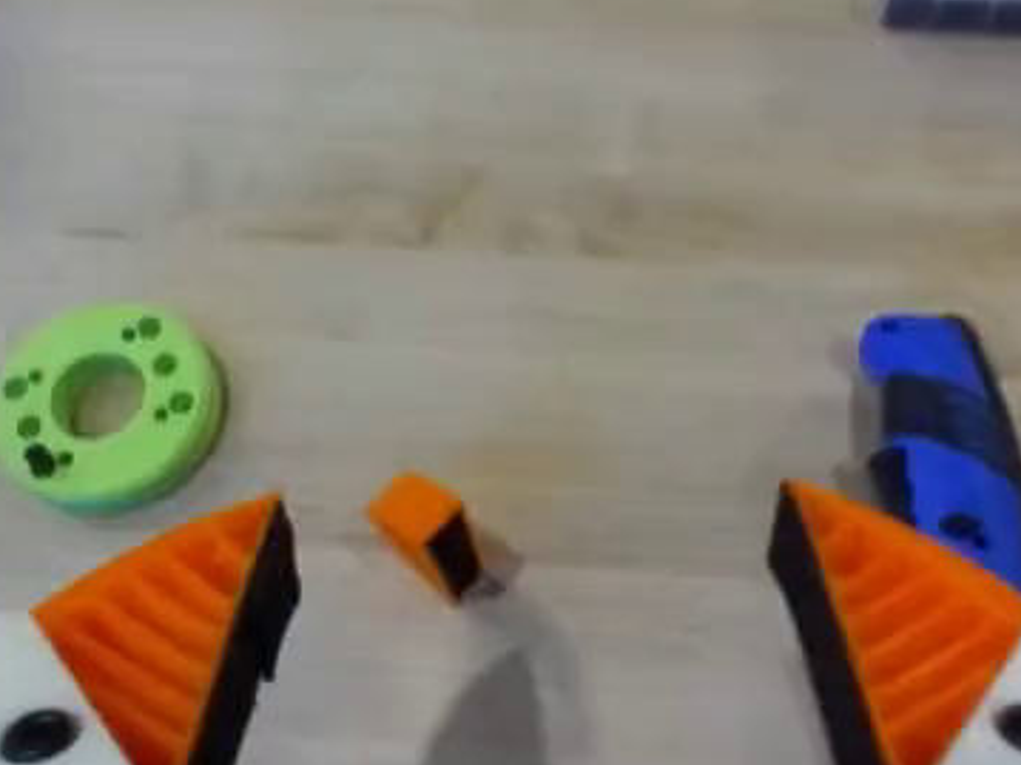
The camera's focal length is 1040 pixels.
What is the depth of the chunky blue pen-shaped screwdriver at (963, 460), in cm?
36.0
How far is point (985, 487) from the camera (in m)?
0.364
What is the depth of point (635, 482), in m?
0.410
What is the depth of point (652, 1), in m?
0.503
